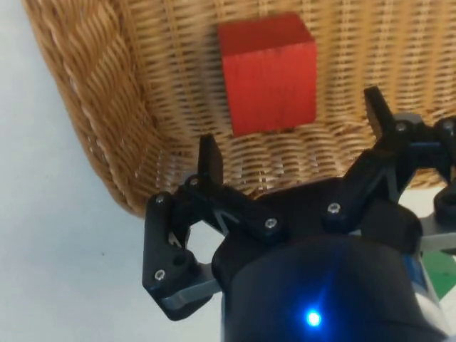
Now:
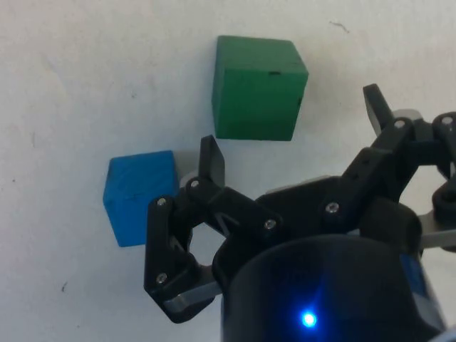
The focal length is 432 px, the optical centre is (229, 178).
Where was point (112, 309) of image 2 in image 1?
out of view
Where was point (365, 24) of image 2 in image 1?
out of view
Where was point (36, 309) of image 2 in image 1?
out of view
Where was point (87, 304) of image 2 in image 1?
out of view
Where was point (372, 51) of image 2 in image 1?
out of view
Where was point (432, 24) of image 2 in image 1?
out of view
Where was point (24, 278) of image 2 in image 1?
out of view
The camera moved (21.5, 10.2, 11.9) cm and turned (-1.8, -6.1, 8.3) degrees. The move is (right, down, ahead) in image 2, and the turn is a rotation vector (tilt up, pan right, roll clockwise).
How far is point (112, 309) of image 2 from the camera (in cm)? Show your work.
Match in image 1: out of view, so can't triangulate
Depth ≈ 45.9 cm
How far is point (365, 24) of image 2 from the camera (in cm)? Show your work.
Match in image 1: out of view, so can't triangulate
Depth ≈ 28.7 cm
